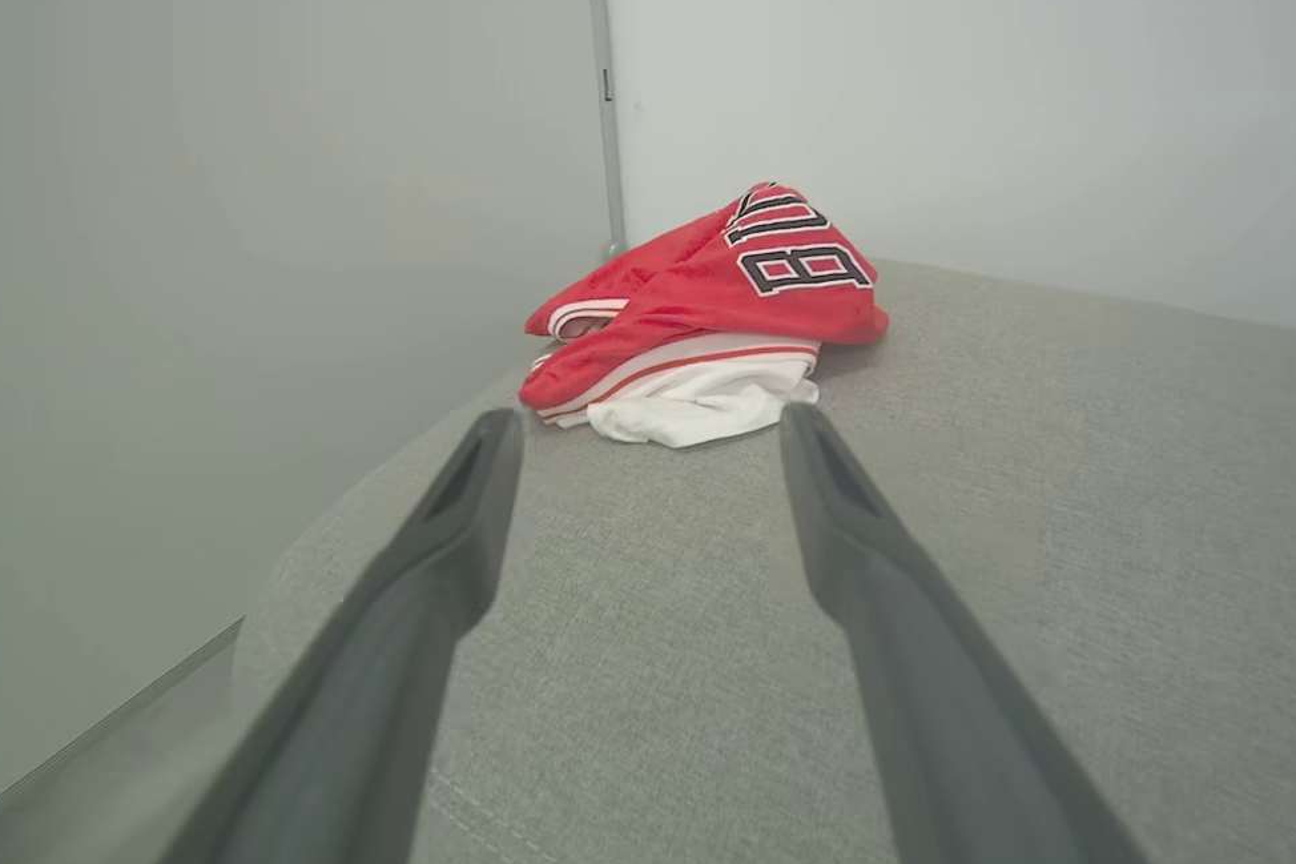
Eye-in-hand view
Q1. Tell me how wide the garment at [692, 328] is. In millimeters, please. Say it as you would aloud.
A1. one hundred ninety-eight millimetres

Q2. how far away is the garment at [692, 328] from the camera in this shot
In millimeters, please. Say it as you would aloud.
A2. three hundred fifty-two millimetres

